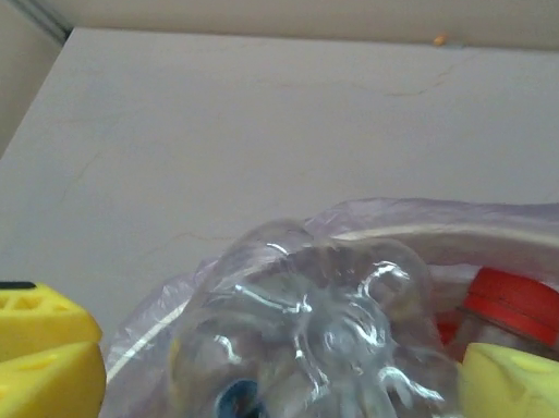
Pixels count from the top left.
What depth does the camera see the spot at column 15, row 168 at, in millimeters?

682 mm

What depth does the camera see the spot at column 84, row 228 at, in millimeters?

582 mm

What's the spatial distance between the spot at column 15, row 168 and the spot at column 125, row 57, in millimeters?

252 mm

